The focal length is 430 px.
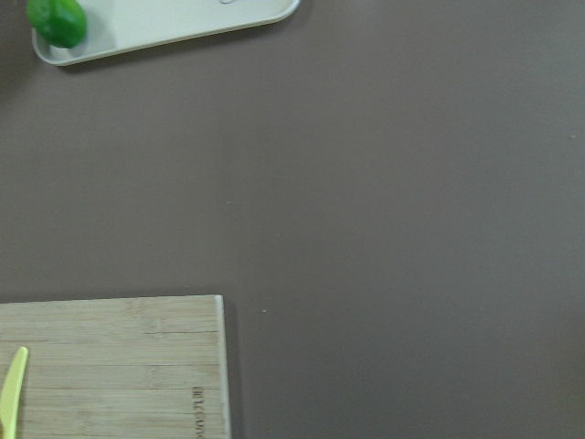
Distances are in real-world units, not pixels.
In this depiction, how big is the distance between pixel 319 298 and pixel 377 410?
106 millimetres

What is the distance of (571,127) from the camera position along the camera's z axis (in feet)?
1.181

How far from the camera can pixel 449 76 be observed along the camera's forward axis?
38.7cm

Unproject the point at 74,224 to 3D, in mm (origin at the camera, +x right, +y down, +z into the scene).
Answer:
(-231, 3, 450)

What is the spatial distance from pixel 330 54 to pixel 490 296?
267mm

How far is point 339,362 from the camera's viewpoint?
37.4 cm

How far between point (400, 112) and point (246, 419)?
1.031 feet

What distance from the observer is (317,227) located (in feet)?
1.300

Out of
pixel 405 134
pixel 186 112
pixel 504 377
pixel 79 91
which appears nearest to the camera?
pixel 504 377

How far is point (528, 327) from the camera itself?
34.6 cm

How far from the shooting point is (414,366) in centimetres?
36.1

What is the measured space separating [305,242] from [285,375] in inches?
4.76

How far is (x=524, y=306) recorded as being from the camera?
0.349m

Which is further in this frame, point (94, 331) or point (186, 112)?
point (186, 112)

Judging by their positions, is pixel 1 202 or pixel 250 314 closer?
pixel 250 314

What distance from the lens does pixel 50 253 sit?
17.79 inches

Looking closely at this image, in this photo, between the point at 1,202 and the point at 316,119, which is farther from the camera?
the point at 1,202

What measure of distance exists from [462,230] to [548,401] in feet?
0.493

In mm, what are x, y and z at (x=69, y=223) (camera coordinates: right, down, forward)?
(-238, 2, 451)

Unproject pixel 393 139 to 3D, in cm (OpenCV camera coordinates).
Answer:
(9.3, -7.6, 39.3)

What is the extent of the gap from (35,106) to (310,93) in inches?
12.47

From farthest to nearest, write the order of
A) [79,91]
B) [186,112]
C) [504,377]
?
[79,91] > [186,112] > [504,377]

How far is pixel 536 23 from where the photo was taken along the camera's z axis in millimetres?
377
